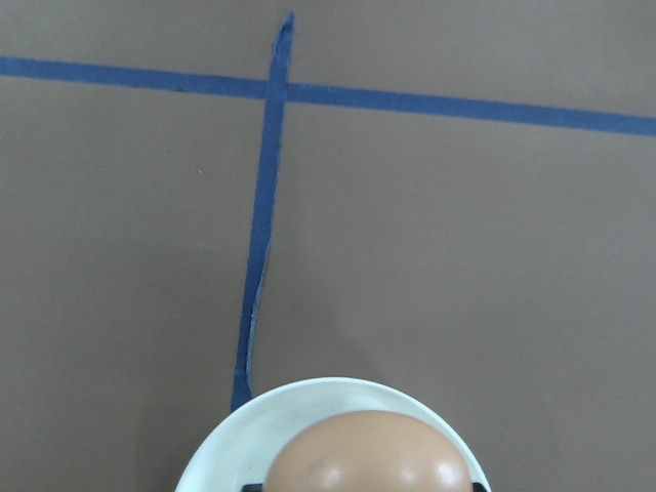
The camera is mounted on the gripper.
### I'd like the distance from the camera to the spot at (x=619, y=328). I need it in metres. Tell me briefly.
It's about 0.229 meters away.

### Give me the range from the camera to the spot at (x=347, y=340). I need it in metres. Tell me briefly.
Estimated at 0.225 meters.

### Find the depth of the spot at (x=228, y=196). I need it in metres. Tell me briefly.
0.233 meters, roughly.

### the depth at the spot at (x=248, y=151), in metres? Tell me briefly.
The camera is 0.235 meters from the spot at (x=248, y=151).

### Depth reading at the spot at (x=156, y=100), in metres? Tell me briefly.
The camera is 0.237 meters from the spot at (x=156, y=100).

